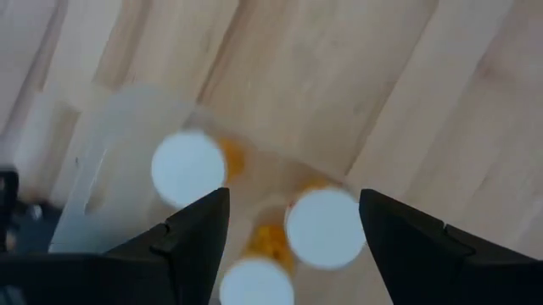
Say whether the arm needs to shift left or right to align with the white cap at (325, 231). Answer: Right
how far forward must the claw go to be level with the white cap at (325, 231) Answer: 1.3 in
